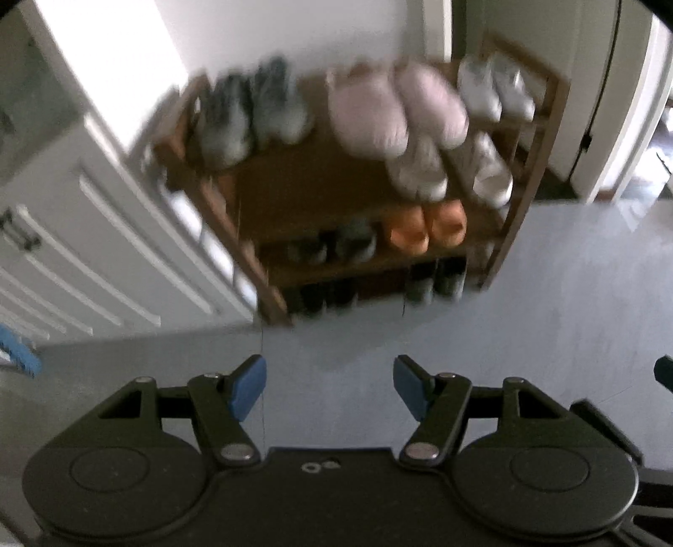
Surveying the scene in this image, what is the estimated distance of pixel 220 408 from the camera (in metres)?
0.08

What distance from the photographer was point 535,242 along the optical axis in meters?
1.04

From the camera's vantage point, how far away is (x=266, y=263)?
78.0cm

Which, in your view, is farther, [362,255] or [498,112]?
[362,255]

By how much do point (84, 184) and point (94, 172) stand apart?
36 millimetres

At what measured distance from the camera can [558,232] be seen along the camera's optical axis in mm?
1051

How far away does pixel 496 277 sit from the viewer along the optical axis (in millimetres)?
991

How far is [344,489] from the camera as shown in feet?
0.16

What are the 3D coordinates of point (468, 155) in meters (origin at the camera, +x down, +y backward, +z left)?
(-0.263, -0.556, -0.276)

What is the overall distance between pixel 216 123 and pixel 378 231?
481mm

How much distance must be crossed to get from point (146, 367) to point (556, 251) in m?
1.67

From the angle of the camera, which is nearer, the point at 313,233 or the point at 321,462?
the point at 321,462

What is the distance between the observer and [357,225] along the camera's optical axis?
735 mm

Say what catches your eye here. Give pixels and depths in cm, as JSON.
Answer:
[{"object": "brown wooden shoe rack", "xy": [320, 177], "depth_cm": 64.6}]

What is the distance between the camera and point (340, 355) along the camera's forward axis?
0.95 metres

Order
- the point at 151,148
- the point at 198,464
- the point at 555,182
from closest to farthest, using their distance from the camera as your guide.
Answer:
the point at 198,464 → the point at 151,148 → the point at 555,182

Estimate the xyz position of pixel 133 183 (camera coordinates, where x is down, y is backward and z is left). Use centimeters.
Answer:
(-17.5, -43.8, 34.1)

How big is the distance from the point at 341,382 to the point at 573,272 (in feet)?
3.21
